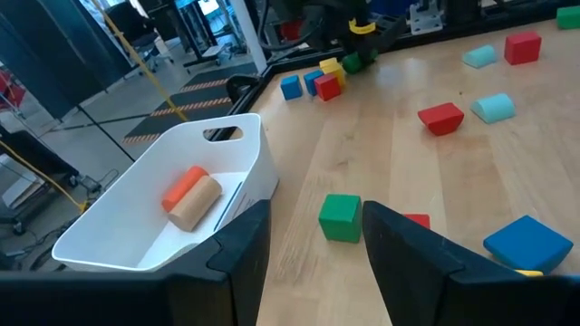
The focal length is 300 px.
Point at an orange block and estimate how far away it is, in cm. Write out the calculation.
Position in the image: (196, 172)
Opposite edges: (163, 205), (202, 168)
Apparent span = sqrt((202 - 163)**2 + (205 - 168)**2) = 54 px
Real span ~ 6.2 cm
Depth = focal length * real span / apparent span = 300 * 6.2 / 54 = 34.4 cm
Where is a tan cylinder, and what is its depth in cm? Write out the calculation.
Position in the image: (190, 209)
Opposite edges: (176, 226), (216, 180)
Apparent span = sqrt((216 - 176)**2 + (226 - 180)**2) = 61 px
Real span ~ 6.6 cm
Depth = focal length * real span / apparent span = 300 * 6.6 / 61 = 32.5 cm
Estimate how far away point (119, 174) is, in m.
2.45
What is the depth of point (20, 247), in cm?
201.7
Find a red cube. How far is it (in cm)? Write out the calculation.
Position in the image: (524, 42)
Opposite edges: (520, 34), (525, 61)
Apparent span = sqrt((525 - 520)**2 + (61 - 34)**2) = 27 px
Real span ~ 3.6 cm
Depth = focal length * real span / apparent span = 300 * 3.6 / 27 = 40.0 cm
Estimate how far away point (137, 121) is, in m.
3.35
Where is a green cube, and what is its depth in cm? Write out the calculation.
Position in the image: (341, 212)
Opposite edges: (340, 195), (340, 240)
Apparent span = 240 - 195 = 45 px
Real span ~ 3.9 cm
Depth = focal length * real span / apparent span = 300 * 3.9 / 45 = 26.0 cm
